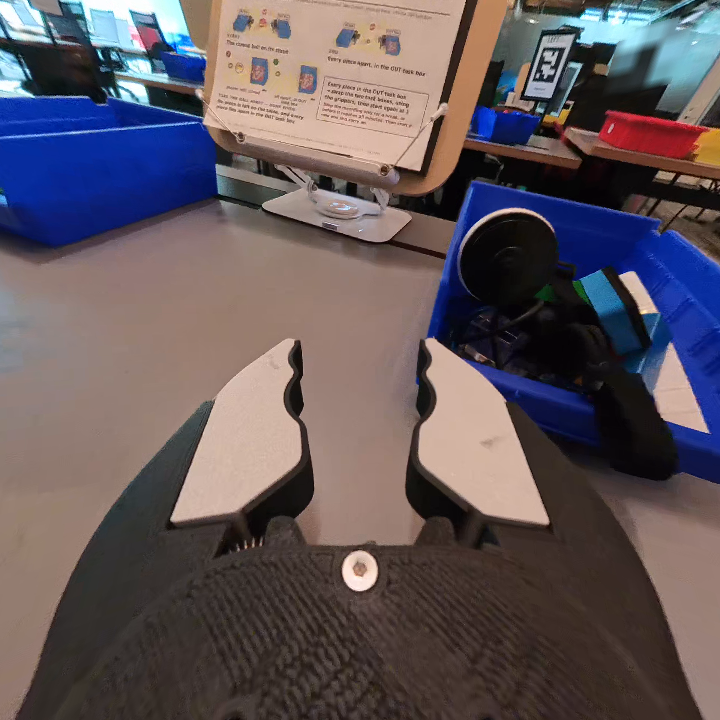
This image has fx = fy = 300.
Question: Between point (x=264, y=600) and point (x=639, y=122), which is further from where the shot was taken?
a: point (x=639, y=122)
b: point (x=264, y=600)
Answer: a

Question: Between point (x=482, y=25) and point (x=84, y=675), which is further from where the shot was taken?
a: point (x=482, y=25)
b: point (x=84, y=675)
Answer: a

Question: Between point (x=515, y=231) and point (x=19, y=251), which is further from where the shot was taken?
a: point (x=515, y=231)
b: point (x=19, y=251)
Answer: b

